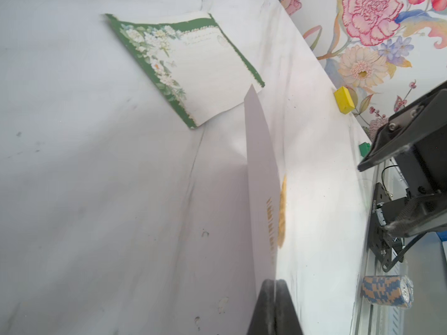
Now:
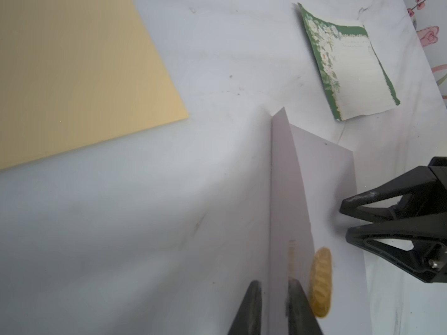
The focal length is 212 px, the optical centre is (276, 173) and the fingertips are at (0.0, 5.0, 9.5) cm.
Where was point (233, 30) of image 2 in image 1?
[8, 76]
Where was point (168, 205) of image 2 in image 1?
out of view
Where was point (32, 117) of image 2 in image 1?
out of view
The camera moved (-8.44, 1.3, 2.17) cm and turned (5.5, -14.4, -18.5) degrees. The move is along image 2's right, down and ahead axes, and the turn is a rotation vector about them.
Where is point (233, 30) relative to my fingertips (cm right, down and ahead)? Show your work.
Match in image 1: (8, 76)
Lens distortion: small
Without the rotation = (8, 76) rotated by (-5.5, 14.4, 18.5) degrees = (150, 63)
Disparity in x = 150 - 233 = -83 px
Pixels from centre = 150 - 276 = -126 px
Depth = (focal length * move right - pixels from centre * move ahead) / disparity = (212 * (-8.44) - (-126) * 2.17) / (-83) = (-1789.28 - (-273.42)) / (-83) = -1515.86 / (-83) = 18.3 cm
Right of the camera: about -3.8 cm
Down from the camera: about -11.5 cm
From the fingertips = (right, down, depth) - fingertips = (-3.8, -11.5, 18.3) - (0.0, 5.0, 9.5) = (-3.8, -16.5, 8.8) cm
Between the fingers? no
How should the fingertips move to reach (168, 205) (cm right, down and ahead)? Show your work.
Match in image 1: out of view, so can't triangulate
Estimated depth: about 11.6 cm
Right of the camera = (x - centre x) * depth / focal length = (168 - 276) * 11.6 / 212 = -5.9 cm
Down from the camera = (y - centre y) * depth / focal length = (205 - 173) * 11.6 / 212 = 1.8 cm
From the fingertips = (right, down, depth) - fingertips = (-5.9, 1.8, 11.6) - (0.0, 5.0, 9.5) = (-5.9, -3.2, 2.1) cm
Between the fingers? no
